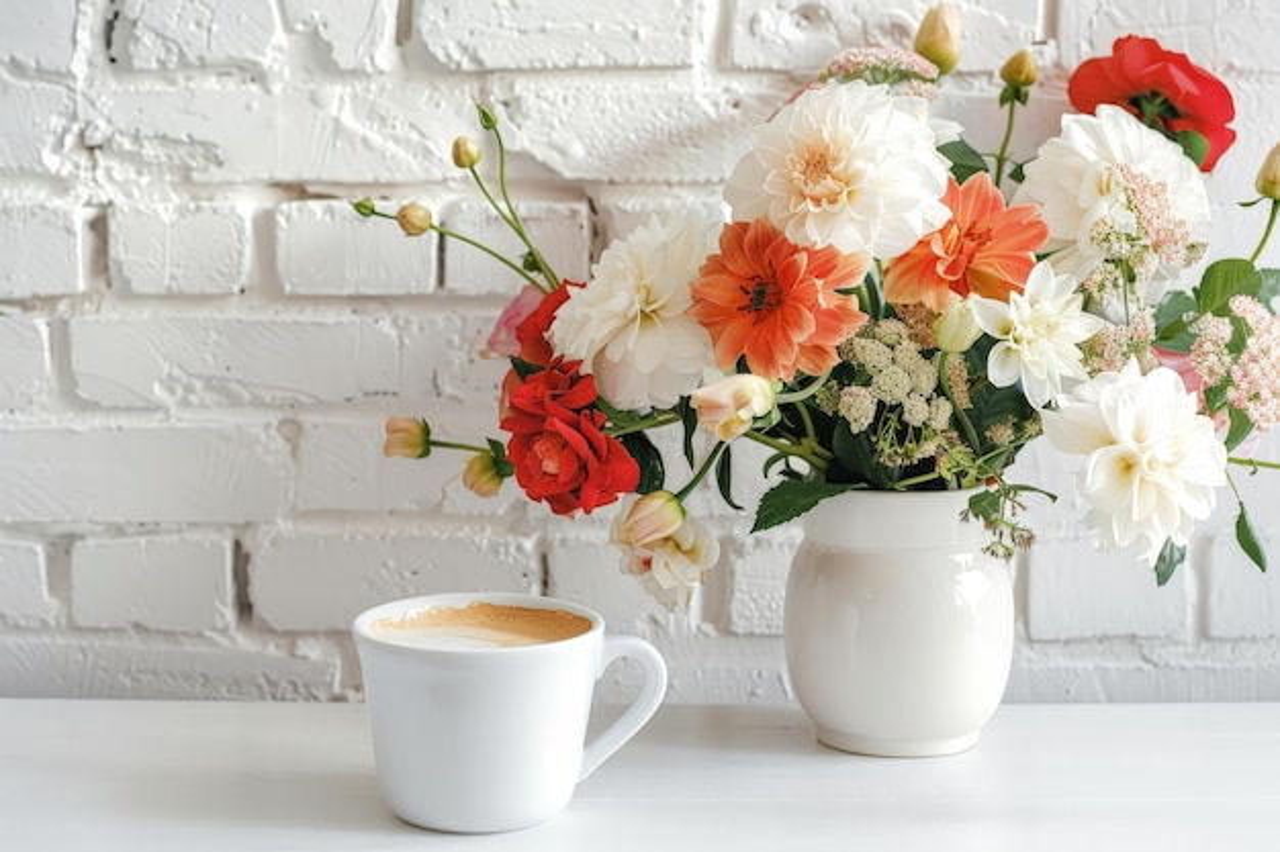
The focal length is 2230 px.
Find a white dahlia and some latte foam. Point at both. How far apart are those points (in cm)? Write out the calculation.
White dahlia: at (843, 172), depth ~ 85.4 cm
Latte foam: at (479, 626), depth ~ 91.9 cm
Offset across the image ~ 23.1 cm
Depth offset = 91.9 - 85.4 = 6.5 cm
Total distance = sqrt(offset across the image**2 + depth offset**2) = sqrt(23.1**2 + 6.5**2) = 24.0 cm
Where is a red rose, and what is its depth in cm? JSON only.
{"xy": [1158, 92], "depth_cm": 101.8}
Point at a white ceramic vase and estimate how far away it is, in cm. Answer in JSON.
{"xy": [898, 624], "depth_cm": 94.0}
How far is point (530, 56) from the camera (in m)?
1.072
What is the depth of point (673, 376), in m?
0.885
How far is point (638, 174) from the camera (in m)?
1.081
